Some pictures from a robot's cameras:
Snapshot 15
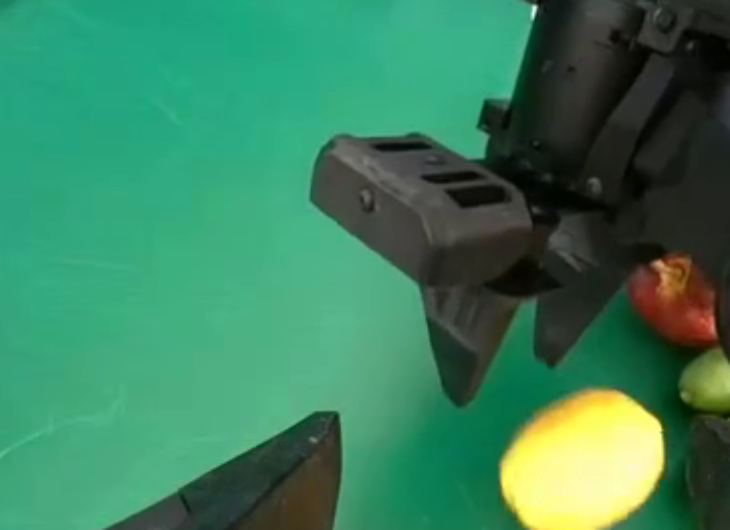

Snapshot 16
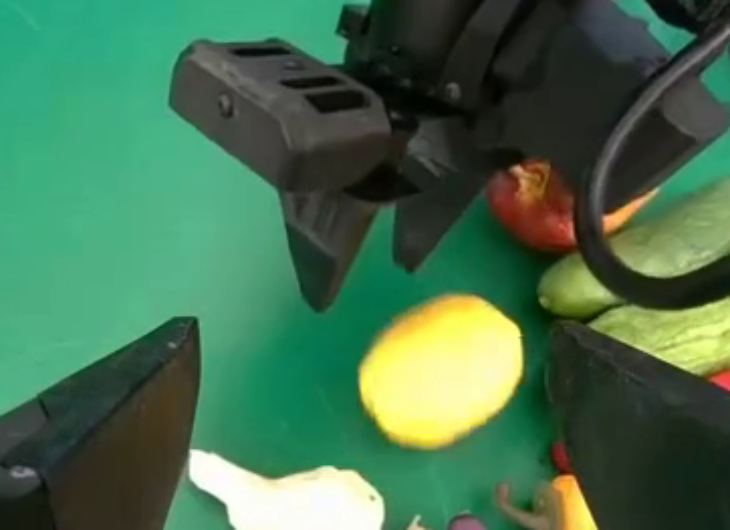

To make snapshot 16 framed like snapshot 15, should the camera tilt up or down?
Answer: Up.
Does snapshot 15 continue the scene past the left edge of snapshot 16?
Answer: Yes.
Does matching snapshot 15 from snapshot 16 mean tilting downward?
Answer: No.
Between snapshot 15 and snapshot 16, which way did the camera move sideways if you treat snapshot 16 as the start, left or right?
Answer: Left.
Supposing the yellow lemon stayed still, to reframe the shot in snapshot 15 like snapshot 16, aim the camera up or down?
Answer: Down.
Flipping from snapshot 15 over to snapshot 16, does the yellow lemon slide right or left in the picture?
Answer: Left.
